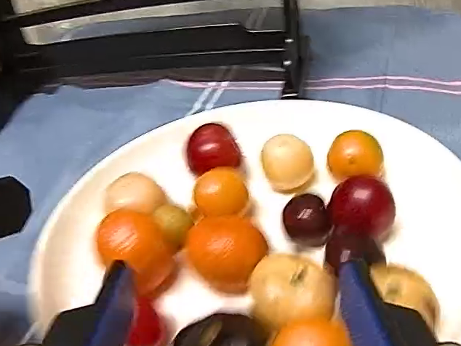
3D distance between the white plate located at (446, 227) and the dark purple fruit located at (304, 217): 81 millimetres
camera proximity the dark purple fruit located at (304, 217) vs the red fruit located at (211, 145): The dark purple fruit
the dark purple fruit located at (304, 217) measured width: 26 millimetres
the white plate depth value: 228 millimetres
